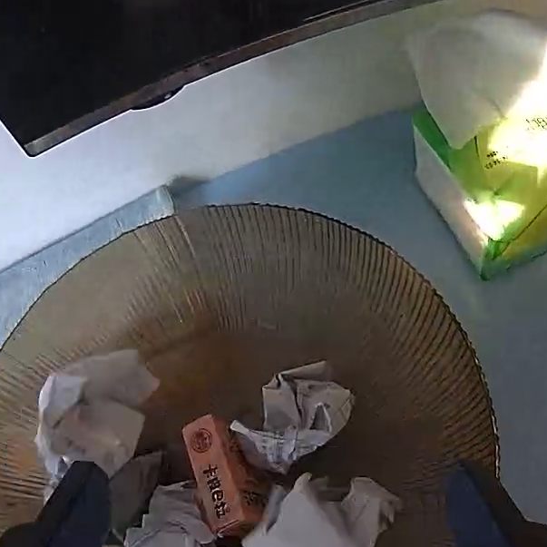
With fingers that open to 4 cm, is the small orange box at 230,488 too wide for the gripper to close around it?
no
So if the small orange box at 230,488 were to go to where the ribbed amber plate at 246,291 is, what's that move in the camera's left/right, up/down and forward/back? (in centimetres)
0.4 cm to the right, 9.3 cm up and 6.4 cm forward
